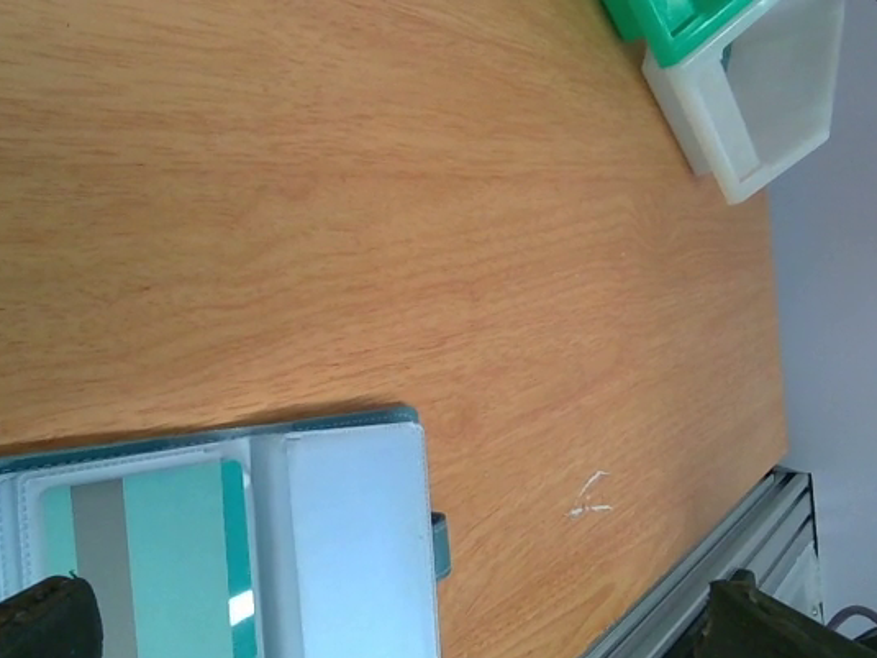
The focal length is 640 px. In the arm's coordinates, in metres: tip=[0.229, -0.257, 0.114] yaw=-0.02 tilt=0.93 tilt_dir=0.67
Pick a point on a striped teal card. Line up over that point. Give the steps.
Striped teal card: at (156, 537)
Spot straight below the gripper: (128, 541)
Gap right in the image ≈ 0.007 m
Gap up in the image ≈ 0.000 m
Image right, in the arm's axes = (cos(yaw), sin(yaw)) = (cos(-0.02), sin(-0.02)) = (1.000, -0.020)
Image up, in the arm's axes = (-sin(yaw), cos(yaw)) = (0.020, 1.000)
Move = gap right × image right + gap up × image up = 0.007 × (1.000, -0.020) + 0.000 × (0.020, 1.000) = (0.007, 0.000) m
New position = tip + move = (0.229, -0.257) + (0.007, 0.000) = (0.236, -0.257) m
Length of the move = √(0.007² + 0.000²) = 0.007 m
Lined up to begin with (within 0.02 m)? 0.007 < 0.02, so yes
